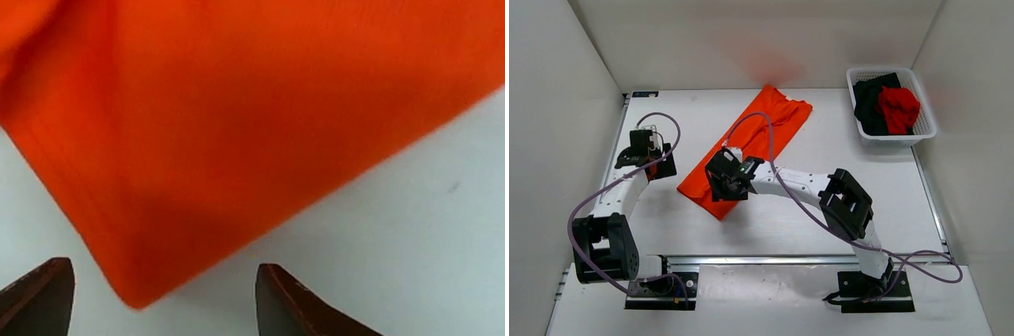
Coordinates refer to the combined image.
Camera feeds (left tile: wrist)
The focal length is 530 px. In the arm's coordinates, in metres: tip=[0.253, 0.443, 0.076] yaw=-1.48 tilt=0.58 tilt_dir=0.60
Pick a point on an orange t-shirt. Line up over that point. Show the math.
Orange t-shirt: at (268, 52)
Spot straight below the gripper: (207, 220)
Offset right in the picture ≈ 0.017 m
Offset up in the picture ≈ 0.059 m
Picture right, in the arm's axes = (cos(yaw), sin(yaw)) = (cos(-1.48), sin(-1.48)) = (0.091, -0.996)
Picture up, in the arm's axes = (-sin(yaw), cos(yaw)) = (0.996, 0.091)
Move = offset right * picture right + offset up * picture up = 0.017 * (0.091, -0.996) + 0.059 * (0.996, 0.091) = (0.060, -0.012) m
Goal = tip + move = (0.253, 0.443) + (0.060, -0.012) = (0.313, 0.431) m
Distance to move = sqrt(0.060^2 + (-0.012)^2) = 0.061 m
Already lined up (within 0.02 m)? 0.061 >= 0.02, so no
